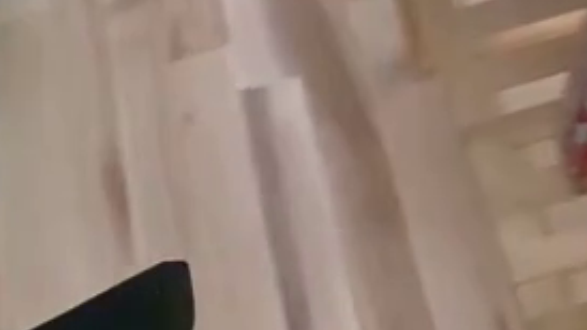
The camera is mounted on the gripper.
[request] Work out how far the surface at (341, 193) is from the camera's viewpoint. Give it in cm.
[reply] 46.1
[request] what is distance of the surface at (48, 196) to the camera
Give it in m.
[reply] 0.508
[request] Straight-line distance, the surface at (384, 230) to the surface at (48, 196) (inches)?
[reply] 9.2
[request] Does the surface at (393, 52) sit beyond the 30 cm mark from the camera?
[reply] Yes.
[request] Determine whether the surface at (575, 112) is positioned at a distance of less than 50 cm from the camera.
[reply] Yes.
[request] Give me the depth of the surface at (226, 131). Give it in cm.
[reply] 49.7
